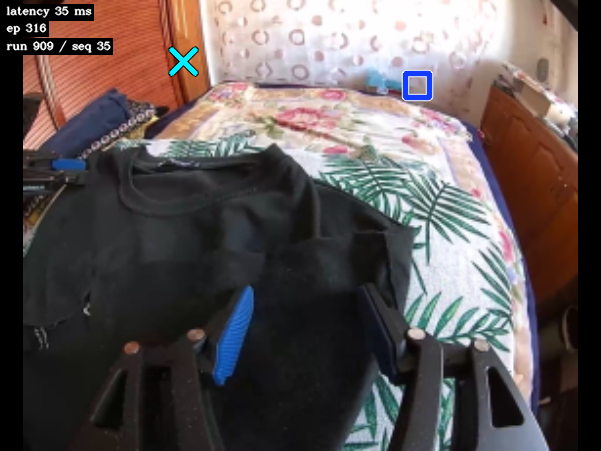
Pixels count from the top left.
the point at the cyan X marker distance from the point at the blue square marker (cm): 183.8
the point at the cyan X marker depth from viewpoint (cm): 136.7
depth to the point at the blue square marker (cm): 137.6
